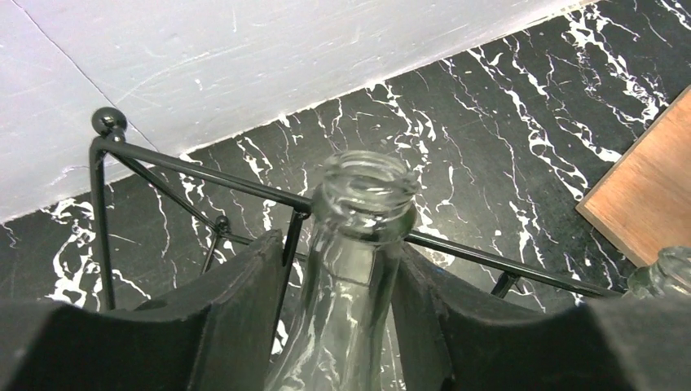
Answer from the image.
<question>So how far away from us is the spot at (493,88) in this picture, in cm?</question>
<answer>38.6 centimetres</answer>
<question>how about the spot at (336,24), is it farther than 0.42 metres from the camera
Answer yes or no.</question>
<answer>No</answer>
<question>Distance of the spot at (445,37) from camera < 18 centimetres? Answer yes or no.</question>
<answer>No</answer>
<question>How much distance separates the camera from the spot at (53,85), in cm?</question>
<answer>22.0 centimetres</answer>
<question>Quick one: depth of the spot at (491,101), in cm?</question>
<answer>38.1 centimetres</answer>
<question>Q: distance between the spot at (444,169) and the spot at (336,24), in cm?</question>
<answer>17.2 centimetres</answer>
